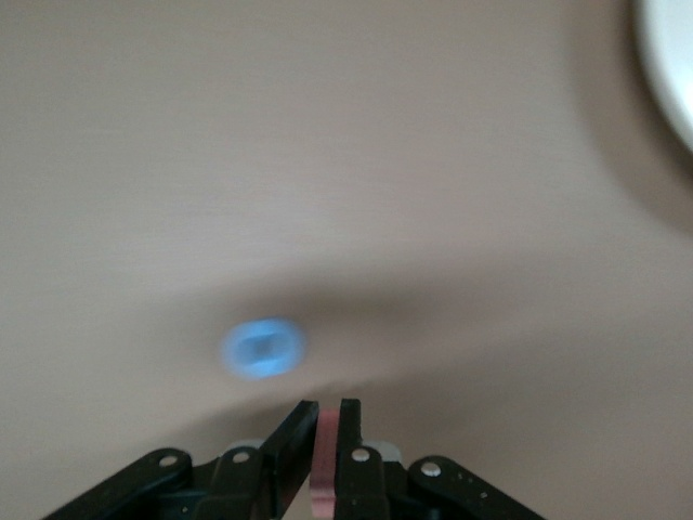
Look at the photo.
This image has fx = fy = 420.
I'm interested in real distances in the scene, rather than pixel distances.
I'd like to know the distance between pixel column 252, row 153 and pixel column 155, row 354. 100 mm
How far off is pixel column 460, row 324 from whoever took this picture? 200 mm
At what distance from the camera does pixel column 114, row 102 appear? 183 mm
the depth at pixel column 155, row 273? 185 mm
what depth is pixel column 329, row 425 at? 151 mm
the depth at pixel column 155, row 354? 185 mm
